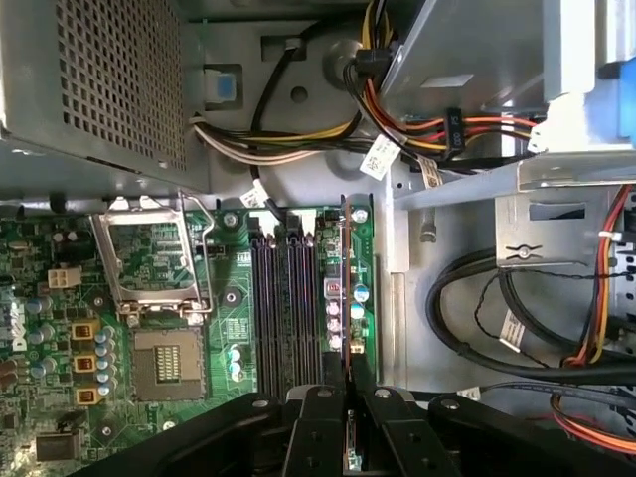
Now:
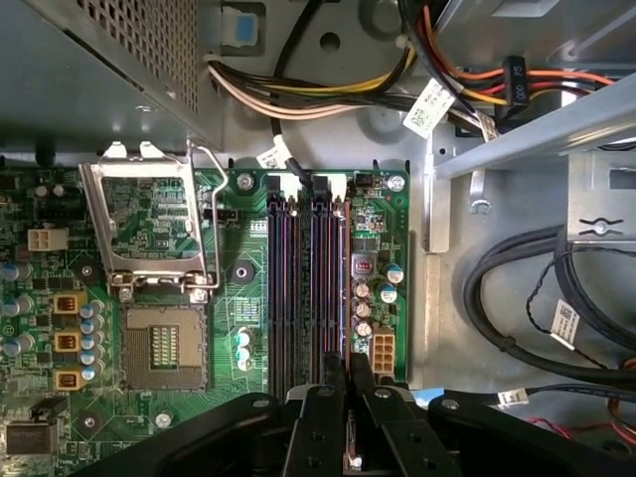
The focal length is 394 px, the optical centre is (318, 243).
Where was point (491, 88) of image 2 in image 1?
[435, 134]
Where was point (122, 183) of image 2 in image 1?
[125, 226]
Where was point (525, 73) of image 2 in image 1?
[461, 121]
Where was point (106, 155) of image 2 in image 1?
[112, 207]
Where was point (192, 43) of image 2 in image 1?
[179, 114]
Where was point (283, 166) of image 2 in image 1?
[262, 205]
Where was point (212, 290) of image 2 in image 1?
[206, 314]
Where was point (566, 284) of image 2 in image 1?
[508, 297]
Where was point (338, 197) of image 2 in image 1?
[309, 232]
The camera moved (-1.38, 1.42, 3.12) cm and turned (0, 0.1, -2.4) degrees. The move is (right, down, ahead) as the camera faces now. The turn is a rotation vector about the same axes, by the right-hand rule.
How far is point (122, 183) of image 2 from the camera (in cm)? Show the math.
In image 1: (125, 226)
Lens distortion: small
Corrected for the turn = (125, 226) rotated by (0, -0.1, 2.4) degrees = (125, 218)
Parallax in y = 218 - 183 = 35 px
Pixels from centre = 218 - 243 = -25 px
Depth = (focal length * move down - pixels from centre * move ahead) / parallax = (394 * 1.42 - (-25) * 3.12) / 35 = (559.48 - (-78)) / 35 = 637.48 / 35 = 18.2 cm
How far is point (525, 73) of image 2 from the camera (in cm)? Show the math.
In image 1: (461, 121)
Lens distortion: small
Corrected for the turn = (461, 121) rotated by (0, -0.1, 2.4) degrees = (465, 127)
Parallax in x = 465 - 525 = -60 px
Pixels from centre = 465 - 318 = 147 px
Depth = (focal length * move right - pixels from centre * move ahead) / parallax = (394 * (-1.38) - 147 * 3.12) / (-60) = (-543.72 - 458.64) / (-60) = -1002.36 / (-60) = 16.7 cm
